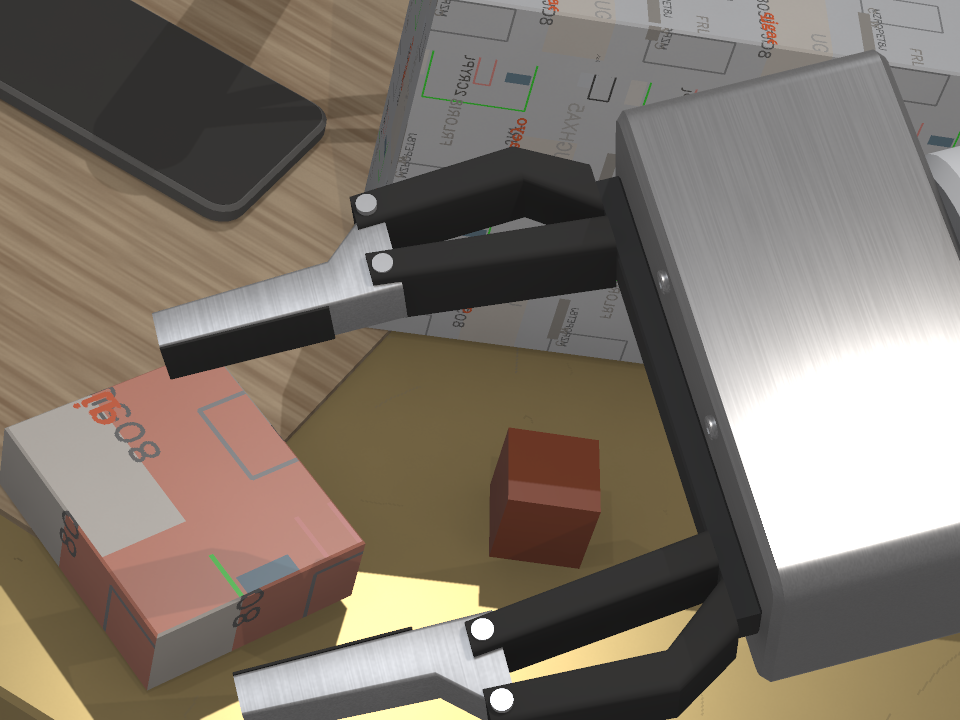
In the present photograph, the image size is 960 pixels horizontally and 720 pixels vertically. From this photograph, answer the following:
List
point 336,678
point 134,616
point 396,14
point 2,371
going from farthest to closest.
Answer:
point 396,14 > point 2,371 > point 134,616 > point 336,678

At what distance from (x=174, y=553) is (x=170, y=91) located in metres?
0.229

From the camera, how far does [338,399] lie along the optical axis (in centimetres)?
87.3

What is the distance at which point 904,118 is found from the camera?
529 mm

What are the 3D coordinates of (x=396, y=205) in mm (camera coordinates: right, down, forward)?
(-18, -33, 547)

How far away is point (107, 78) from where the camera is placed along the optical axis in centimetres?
93.9

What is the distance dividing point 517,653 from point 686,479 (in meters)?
0.050

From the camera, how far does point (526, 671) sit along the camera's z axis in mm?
813

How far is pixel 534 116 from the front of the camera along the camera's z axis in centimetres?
81.9

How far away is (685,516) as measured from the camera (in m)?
0.869

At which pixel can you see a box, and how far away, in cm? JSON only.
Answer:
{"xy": [179, 517], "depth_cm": 78.5}

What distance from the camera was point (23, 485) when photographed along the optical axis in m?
0.799

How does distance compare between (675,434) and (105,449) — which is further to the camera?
(105,449)

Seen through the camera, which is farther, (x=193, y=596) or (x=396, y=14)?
(x=396, y=14)

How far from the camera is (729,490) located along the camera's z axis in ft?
1.672

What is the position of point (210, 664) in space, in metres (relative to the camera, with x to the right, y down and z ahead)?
(-0.083, 0.094, 0.790)

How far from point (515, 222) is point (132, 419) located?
14.6cm

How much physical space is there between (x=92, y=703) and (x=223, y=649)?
0.043 m
